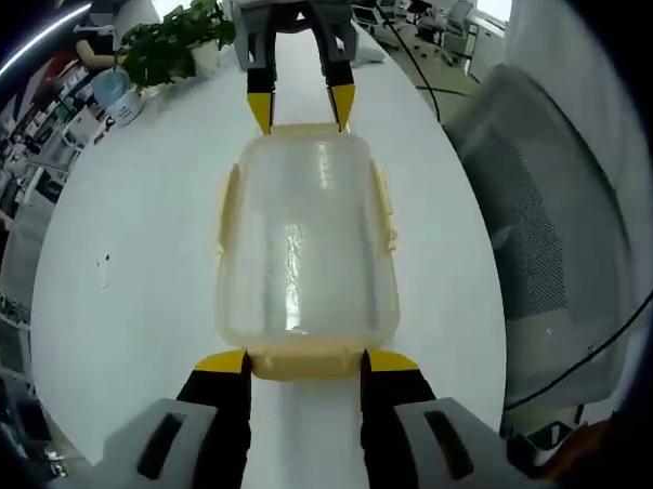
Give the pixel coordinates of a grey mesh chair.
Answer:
(542,232)

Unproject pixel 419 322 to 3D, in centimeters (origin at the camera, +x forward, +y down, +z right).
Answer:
(21.3, 8.0, 9.6)

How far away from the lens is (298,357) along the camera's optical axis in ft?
0.350

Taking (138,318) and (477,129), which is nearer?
(138,318)

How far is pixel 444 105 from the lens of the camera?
1542mm

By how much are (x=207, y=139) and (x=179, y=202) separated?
0.137m

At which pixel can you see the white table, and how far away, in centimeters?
(135,263), 25.6 centimeters

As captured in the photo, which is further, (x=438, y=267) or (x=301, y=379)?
(x=438, y=267)

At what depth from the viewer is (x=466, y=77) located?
1.788 m

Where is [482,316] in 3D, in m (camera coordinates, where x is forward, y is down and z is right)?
(0.208, 0.081, 0.179)

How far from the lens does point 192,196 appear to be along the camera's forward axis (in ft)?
0.954

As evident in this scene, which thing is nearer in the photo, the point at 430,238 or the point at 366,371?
the point at 366,371

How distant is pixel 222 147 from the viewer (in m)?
0.324

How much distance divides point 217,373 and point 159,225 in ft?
0.971

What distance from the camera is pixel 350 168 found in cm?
17.9

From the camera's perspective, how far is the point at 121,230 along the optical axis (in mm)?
281

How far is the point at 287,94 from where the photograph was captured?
14.65 inches

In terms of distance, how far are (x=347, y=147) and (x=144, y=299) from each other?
1.028 ft

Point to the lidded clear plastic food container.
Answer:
[305, 241]

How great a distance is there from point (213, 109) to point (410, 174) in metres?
0.407
